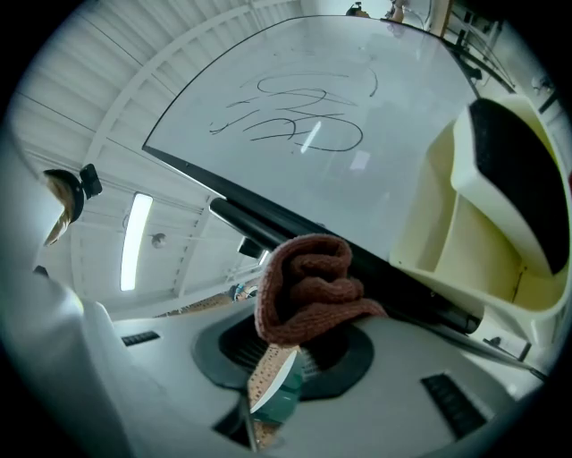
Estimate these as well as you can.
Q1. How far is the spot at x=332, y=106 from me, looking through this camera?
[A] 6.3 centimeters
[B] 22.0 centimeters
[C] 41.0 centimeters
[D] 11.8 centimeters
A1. D

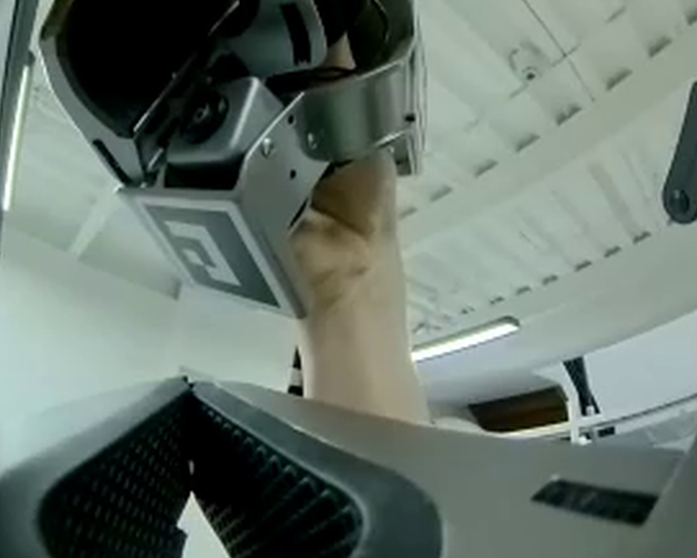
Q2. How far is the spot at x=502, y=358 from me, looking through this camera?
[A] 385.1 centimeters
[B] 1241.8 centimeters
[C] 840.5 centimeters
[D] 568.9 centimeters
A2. A

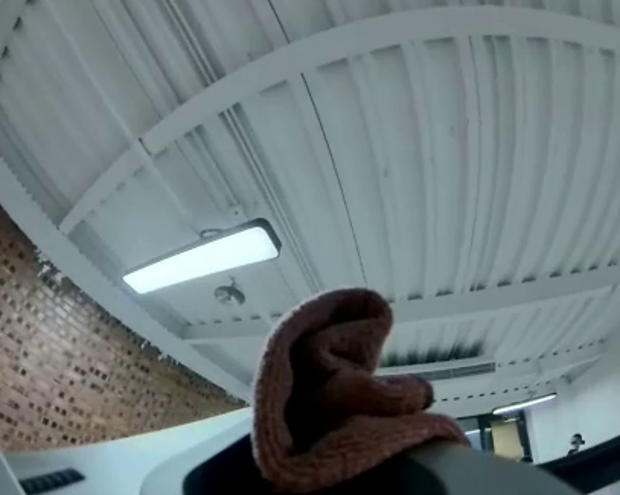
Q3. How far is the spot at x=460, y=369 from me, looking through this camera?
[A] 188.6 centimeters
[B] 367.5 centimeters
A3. A

